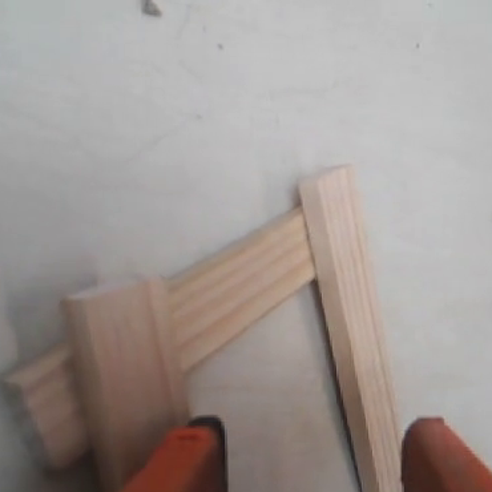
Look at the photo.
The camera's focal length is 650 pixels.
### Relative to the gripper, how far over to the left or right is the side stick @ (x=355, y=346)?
Right: 0.4 in

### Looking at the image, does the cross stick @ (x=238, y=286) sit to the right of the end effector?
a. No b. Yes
a. No

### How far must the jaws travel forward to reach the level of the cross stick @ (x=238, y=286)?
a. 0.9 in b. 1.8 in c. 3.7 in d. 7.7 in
b. 1.8 in

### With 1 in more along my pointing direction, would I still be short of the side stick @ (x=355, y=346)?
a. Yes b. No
a. Yes

